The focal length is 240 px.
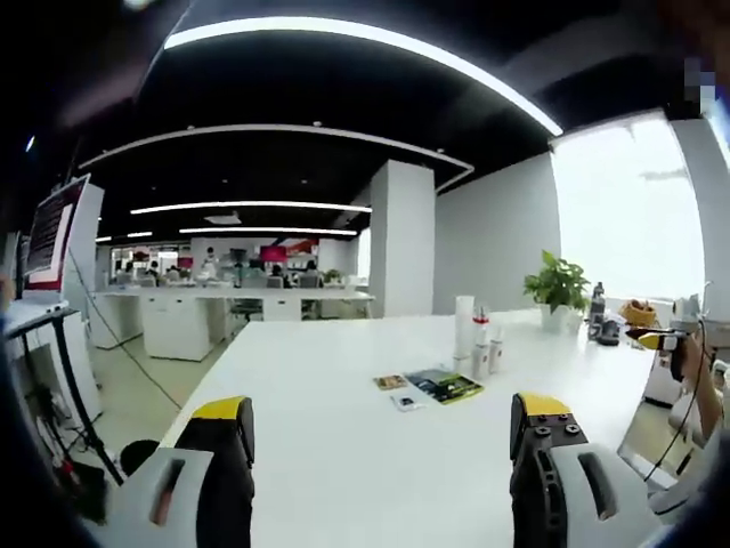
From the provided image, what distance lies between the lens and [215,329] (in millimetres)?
2365

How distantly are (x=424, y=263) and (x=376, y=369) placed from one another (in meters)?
2.355

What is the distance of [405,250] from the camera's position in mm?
2743

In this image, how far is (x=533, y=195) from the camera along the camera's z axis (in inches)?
87.52

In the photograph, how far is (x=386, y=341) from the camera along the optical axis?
2.710ft

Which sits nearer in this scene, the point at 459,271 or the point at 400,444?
the point at 400,444

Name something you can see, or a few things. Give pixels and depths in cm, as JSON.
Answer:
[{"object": "white table", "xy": [342, 445], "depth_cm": 27.7}]

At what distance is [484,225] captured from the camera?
2944 mm

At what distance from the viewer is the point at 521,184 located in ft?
7.739

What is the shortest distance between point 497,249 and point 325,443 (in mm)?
3003

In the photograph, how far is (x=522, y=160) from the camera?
229.8 centimetres

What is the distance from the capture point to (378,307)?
278.9 centimetres

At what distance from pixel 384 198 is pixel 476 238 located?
4.468 feet

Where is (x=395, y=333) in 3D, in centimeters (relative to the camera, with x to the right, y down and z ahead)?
(7.4, 18.3, 94.1)

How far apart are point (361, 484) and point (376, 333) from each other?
2.395 feet

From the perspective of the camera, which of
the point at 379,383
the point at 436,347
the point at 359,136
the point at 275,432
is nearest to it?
the point at 275,432

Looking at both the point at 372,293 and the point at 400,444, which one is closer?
the point at 400,444

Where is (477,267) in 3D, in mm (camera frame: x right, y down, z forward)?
(1352, -264, 3040)
